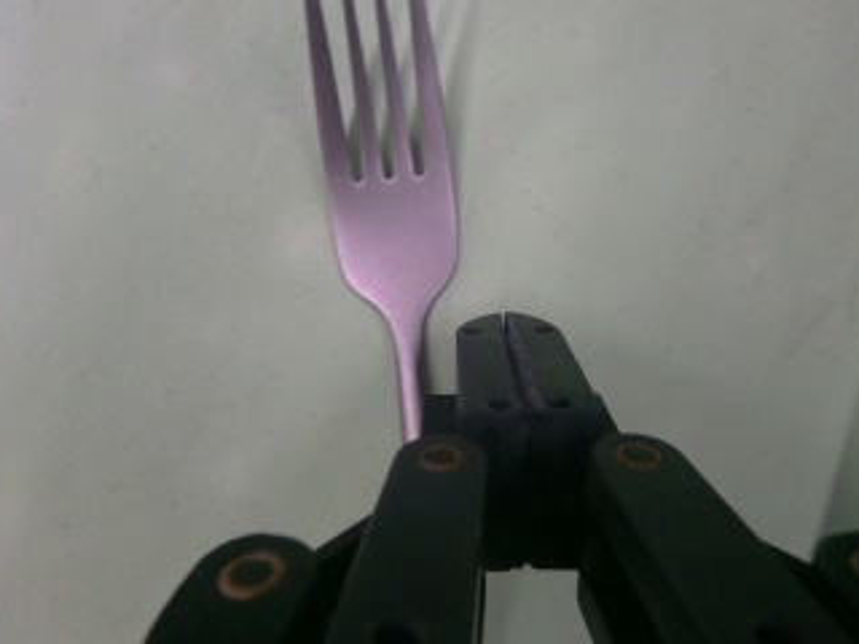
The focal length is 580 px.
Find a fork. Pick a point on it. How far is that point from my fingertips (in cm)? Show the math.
Where the fingertips would meet: at (509, 355), depth ≈ 11.2 cm
Fork: at (390, 194), depth ≈ 11.3 cm
Forward = object depth − fingertip depth = 11.3 − 11.2 = 0.1 cm
Right of the fingertips ≈ -2.3 cm
Down from the fingertips ≈ -3.1 cm
Distance = √(forward² + right² + down²) = √(0.1² + (-2.3)² + (-3.1)²) = 3.9 cm
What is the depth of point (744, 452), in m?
0.111
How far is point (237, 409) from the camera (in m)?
0.110
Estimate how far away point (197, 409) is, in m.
0.110
